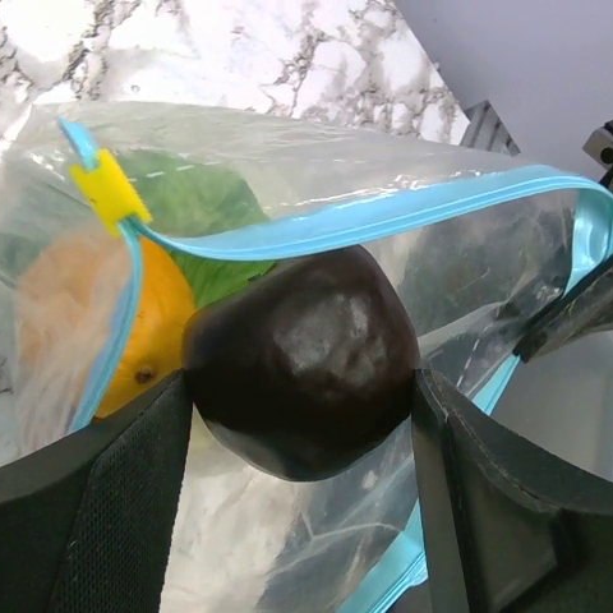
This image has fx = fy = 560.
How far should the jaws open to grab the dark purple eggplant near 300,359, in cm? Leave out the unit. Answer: 5.8
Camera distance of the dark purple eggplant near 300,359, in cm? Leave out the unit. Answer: 12.7
